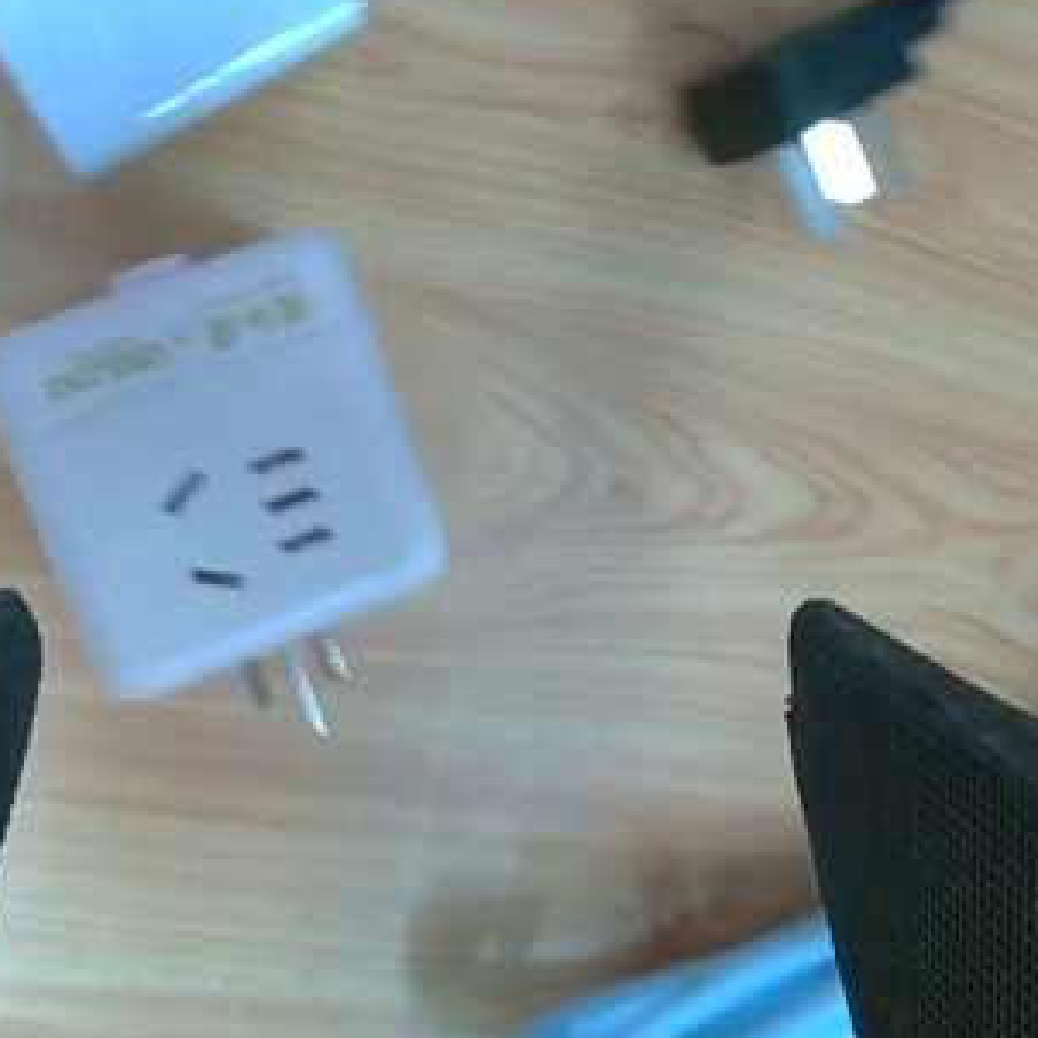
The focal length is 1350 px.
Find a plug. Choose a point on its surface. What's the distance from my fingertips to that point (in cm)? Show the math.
Where the fingertips would meet: at (408, 641), depth ~ 14.9 cm
Plug: at (201, 421), depth ~ 19.3 cm
Forward = object depth - fingertip depth = 19.3 - 14.9 = 4.4 cm
Right of the fingertips ~ -3.0 cm
Down from the fingertips ~ -2.6 cm
Straight-line distance = sqrt(forward**2 + right**2 + down**2) = sqrt(4.4**2 + (-3.0)**2 + (-2.6)**2) = 5.9 cm
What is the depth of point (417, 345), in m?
0.258
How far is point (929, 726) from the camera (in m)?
0.109
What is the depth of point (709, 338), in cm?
27.2
